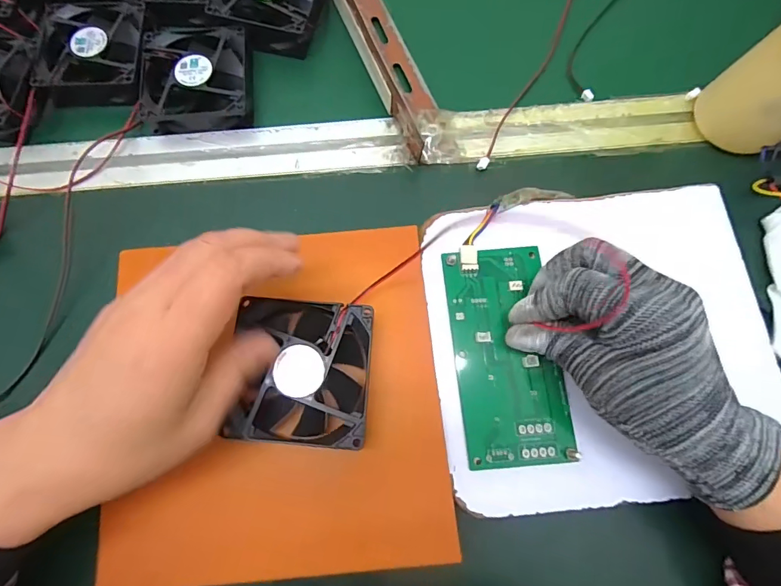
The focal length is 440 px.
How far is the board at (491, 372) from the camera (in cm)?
27.5
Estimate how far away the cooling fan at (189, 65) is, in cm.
34.7
